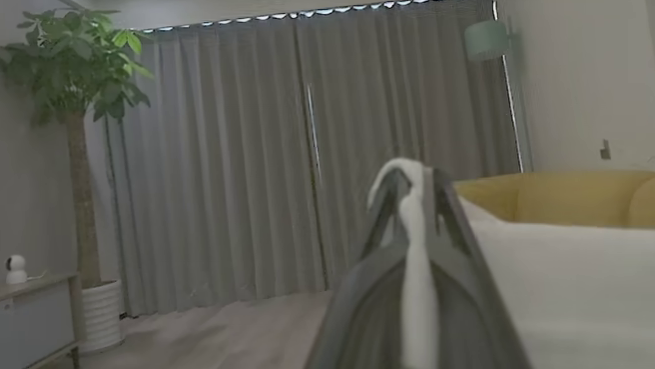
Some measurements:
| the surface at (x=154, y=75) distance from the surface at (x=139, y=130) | 0.41 m |
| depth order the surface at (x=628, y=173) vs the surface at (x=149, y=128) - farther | The surface at (x=149, y=128) |
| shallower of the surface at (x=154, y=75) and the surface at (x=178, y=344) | The surface at (x=178, y=344) |
